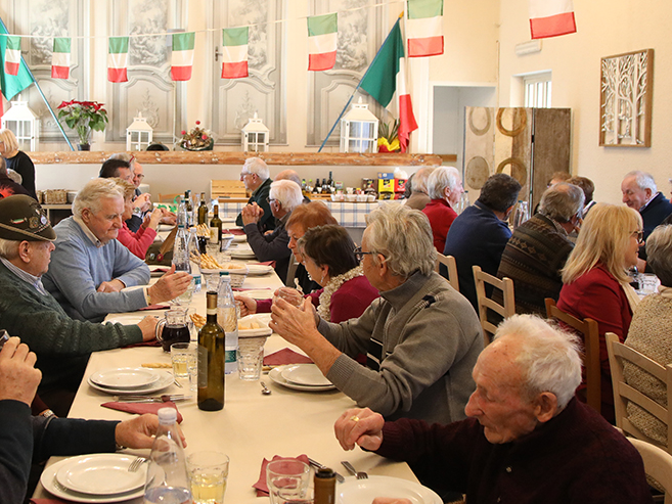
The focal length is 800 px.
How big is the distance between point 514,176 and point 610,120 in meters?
1.12

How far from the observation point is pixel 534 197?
30.0ft

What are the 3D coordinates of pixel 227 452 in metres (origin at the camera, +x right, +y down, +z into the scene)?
(-0.27, 0.49, 1.96)

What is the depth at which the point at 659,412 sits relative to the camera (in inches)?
102

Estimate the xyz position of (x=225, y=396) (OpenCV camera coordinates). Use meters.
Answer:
(-0.33, 0.43, 2.38)

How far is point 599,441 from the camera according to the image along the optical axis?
5.38 ft

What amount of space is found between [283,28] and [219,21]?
3.11 feet

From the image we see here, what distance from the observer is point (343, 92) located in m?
11.8

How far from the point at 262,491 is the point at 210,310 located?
2.11 feet

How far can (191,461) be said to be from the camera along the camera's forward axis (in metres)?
1.56

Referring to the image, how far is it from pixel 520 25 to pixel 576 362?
9923 millimetres

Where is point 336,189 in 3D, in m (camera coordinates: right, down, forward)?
(-0.02, -0.76, 9.68)

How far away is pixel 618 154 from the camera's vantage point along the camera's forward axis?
8.56 metres

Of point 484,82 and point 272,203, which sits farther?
point 484,82

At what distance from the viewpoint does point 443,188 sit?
6.19m

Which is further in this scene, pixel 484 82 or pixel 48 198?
pixel 484 82

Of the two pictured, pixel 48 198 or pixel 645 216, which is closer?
pixel 645 216

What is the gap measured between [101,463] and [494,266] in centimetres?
363

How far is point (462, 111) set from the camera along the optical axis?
1241cm

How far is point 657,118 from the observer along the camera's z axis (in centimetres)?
788

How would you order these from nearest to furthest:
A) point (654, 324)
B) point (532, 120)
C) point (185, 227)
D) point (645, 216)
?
point (654, 324)
point (185, 227)
point (645, 216)
point (532, 120)

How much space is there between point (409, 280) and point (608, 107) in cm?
675

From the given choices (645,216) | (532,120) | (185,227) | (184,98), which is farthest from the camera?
(184,98)
